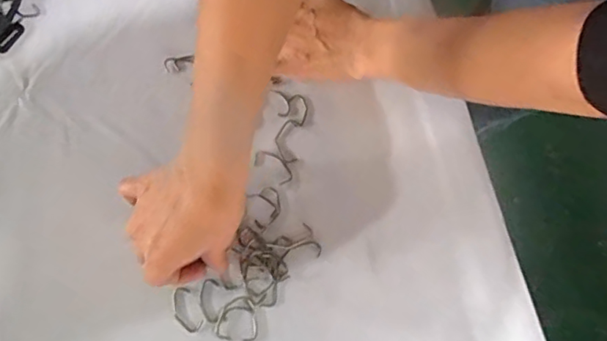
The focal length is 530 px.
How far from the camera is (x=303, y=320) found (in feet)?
1.36

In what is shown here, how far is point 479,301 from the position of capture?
1.396 feet

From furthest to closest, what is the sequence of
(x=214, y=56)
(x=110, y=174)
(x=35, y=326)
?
(x=110, y=174), (x=35, y=326), (x=214, y=56)

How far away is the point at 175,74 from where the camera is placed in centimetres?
45.2

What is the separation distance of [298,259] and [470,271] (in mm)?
136

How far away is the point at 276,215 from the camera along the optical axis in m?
0.43

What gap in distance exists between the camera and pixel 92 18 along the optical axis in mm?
458

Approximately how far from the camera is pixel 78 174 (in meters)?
0.43

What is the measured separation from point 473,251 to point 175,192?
0.816 feet

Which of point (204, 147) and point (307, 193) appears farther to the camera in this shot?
point (307, 193)

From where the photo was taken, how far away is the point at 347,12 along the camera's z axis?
0.43m

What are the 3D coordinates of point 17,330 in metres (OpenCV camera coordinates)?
(-0.215, 0.120, 0.389)

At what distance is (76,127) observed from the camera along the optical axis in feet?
1.42

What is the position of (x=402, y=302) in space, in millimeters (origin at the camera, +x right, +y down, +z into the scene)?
(76, 102, 422)

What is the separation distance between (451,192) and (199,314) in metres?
0.23

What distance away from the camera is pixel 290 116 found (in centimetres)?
45.2

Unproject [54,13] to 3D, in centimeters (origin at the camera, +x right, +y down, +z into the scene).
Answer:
(-22.3, -14.0, 45.4)

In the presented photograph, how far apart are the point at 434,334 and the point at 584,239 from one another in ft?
3.08

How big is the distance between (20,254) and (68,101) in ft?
0.43

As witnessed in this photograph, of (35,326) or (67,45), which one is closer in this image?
(35,326)

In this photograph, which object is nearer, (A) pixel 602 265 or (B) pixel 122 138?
(B) pixel 122 138

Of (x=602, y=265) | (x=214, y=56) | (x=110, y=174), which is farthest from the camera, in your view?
(x=602, y=265)

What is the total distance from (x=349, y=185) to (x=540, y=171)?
0.91m
